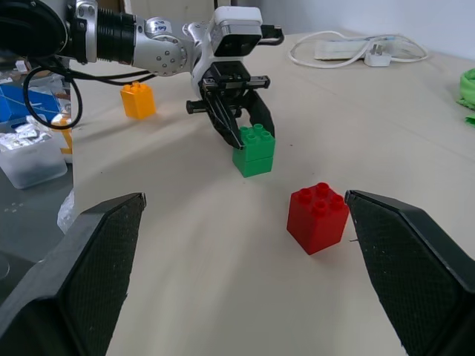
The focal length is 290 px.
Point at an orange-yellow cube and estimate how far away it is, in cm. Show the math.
Position in the image: (138, 99)
Endpoints: (134, 82), (142, 119)
Size in the image = sqrt((142 - 134)^2 + (119 - 82)^2) = 38 px
Physical size: about 5.1 cm
Depth = focal length * physical size / size in the image = 290 * 5.1 / 38 = 38.9 cm
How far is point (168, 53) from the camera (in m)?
0.340
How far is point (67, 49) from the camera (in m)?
0.300
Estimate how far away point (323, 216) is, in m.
0.200
